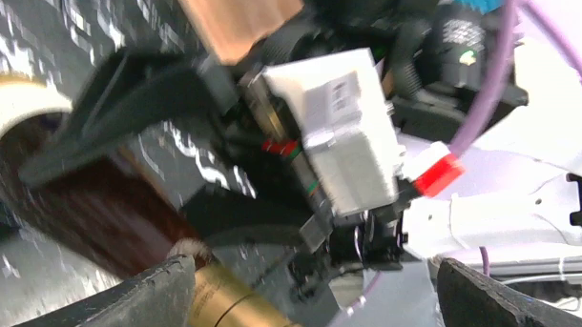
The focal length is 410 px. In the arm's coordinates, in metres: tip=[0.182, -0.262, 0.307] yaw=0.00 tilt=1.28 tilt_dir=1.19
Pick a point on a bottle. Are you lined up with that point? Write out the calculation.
Bottle: pixel (99, 210)
Where the gripper would land if it went straight down: (217, 271)
Offset right in the image ≈ -0.029 m
Offset up in the image ≈ 0.031 m
Image right, in the arm's axes = (cos(yaw), sin(yaw)) = (cos(0.00), sin(0.00)) = (1.000, 0.000)
Image up, in the arm's axes = (-sin(yaw), cos(yaw)) = (0.000, 1.000)
Move = offset right × image right + offset up × image up = -0.029 × (1.000, 0.000) + 0.031 × (0.000, 1.000) = (-0.029, 0.031) m
Goal = tip + move = (0.182, -0.262) + (-0.029, 0.031) = (0.153, -0.231) m
Length of the move = √((-0.029)² + 0.031²) = 0.042 m
Lined up (within 0.02 m)? 0.042 ≥ 0.02, so no
